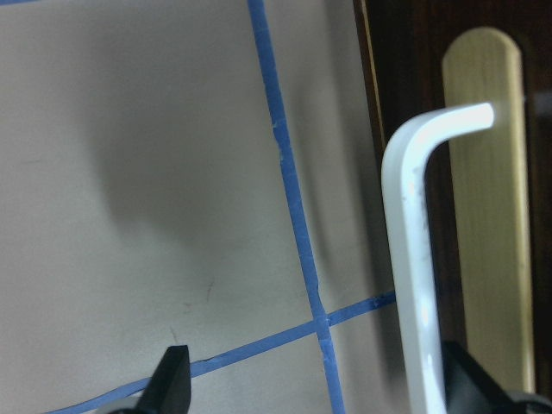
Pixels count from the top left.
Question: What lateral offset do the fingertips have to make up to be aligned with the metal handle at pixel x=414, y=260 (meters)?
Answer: 0.038 meters right

